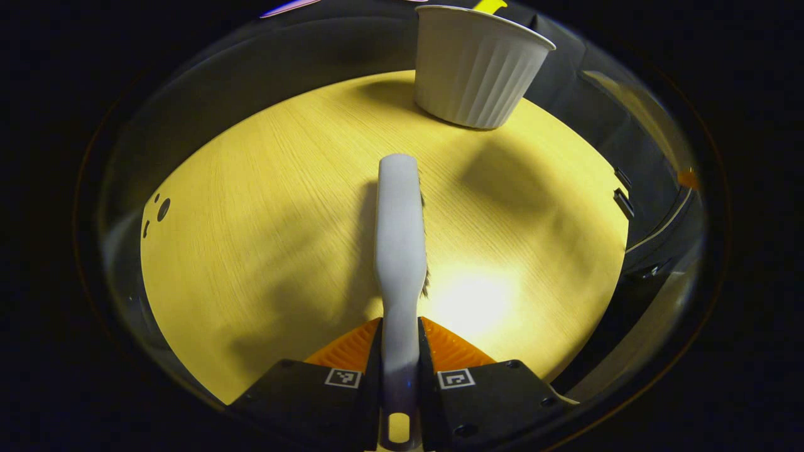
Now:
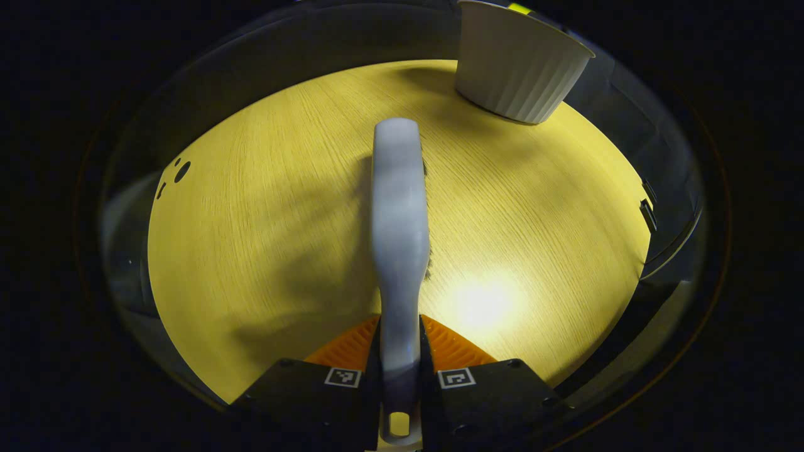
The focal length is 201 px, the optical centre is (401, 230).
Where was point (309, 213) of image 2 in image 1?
[293, 242]
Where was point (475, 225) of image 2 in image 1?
[449, 236]
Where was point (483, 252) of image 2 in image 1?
[460, 260]
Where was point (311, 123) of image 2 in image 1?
[281, 151]
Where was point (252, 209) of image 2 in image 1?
[238, 242]
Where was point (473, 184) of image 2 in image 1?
[442, 197]
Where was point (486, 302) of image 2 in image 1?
[470, 305]
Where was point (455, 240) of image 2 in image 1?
[432, 253]
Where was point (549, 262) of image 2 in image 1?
[525, 260]
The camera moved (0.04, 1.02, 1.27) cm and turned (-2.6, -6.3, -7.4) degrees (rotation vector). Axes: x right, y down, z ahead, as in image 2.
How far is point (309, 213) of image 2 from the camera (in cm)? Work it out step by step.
In image 1: (293, 242)
Lens distortion: too large to triangulate
Depth by eye ≈ 16.2 cm
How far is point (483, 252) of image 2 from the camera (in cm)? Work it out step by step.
In image 1: (460, 260)
Lens distortion: small
Corrected for the turn = (460, 260) rotated by (2.6, 6.3, 7.4) degrees = (480, 261)
Shift in y = 261 − 252 = 9 px, too small to triangulate
Depth by eye ≈ 15.2 cm
